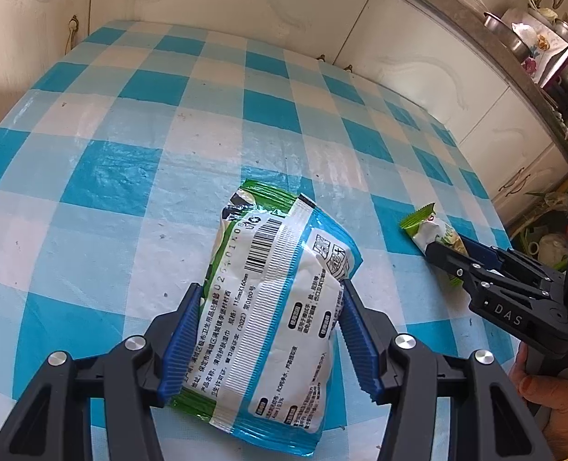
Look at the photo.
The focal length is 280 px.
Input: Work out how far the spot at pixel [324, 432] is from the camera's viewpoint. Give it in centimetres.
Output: Somewhere near 11.6 centimetres.
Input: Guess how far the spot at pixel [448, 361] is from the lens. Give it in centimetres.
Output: Maybe 7.4 centimetres.
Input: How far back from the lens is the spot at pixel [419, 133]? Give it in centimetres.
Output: The depth is 37.3 centimetres.
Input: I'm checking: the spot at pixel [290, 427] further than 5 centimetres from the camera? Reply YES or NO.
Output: YES
